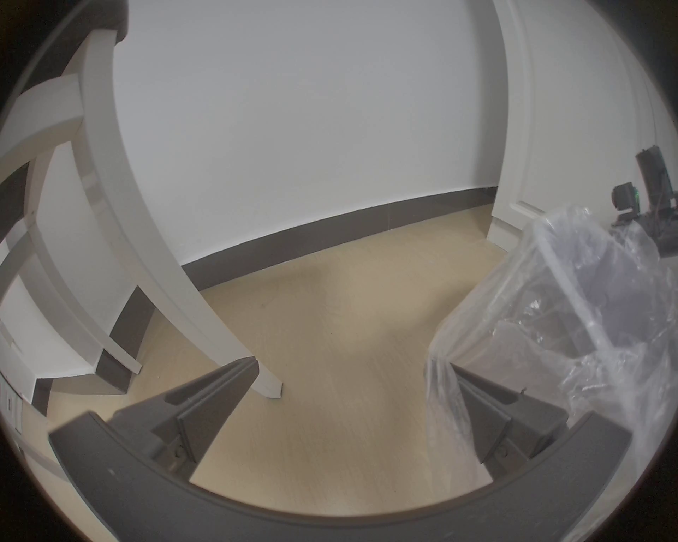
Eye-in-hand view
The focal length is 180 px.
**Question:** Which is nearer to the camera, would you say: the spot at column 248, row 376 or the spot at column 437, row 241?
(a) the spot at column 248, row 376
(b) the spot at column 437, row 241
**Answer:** a

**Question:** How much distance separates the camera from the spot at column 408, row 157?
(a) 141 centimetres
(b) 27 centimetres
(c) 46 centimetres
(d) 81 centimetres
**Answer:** c

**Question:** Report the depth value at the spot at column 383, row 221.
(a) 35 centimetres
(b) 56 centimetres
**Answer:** b

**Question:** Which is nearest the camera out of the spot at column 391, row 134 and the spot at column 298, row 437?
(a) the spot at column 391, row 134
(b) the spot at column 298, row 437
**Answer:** b

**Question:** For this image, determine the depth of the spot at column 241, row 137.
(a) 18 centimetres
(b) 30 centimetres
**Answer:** b

